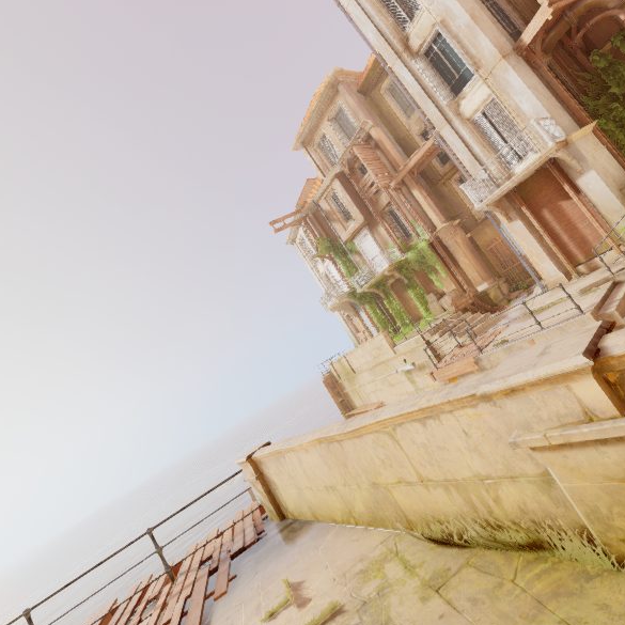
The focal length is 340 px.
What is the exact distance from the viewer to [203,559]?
5.61m

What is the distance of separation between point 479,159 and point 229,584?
1673cm

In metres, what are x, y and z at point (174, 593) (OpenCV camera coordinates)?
(-2.05, 4.17, 4.89)

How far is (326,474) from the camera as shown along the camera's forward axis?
4.14 meters

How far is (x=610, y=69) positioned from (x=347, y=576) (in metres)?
17.7

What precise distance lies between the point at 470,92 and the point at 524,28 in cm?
299

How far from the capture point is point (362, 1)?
53.3 ft

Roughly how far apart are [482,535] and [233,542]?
501 cm

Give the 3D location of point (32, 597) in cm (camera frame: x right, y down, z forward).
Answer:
(-6140, 6260, 7147)

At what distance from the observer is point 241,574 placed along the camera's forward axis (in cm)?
453

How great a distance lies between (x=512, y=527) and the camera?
235cm

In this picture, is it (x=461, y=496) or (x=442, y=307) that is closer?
(x=461, y=496)

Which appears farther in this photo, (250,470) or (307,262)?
(307,262)

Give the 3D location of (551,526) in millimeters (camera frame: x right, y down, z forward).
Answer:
(1560, 1396, 2232)

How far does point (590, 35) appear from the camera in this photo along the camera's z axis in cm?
1292

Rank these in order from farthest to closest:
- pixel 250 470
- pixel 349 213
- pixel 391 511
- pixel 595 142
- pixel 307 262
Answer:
pixel 307 262
pixel 349 213
pixel 595 142
pixel 250 470
pixel 391 511

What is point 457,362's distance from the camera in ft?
39.8

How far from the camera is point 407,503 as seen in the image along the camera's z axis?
321cm

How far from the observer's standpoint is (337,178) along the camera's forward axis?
24972 millimetres

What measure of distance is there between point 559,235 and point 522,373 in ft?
49.4

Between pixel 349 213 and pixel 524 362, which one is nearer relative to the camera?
pixel 524 362

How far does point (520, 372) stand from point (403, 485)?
180 centimetres

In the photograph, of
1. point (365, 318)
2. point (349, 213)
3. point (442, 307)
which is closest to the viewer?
point (442, 307)
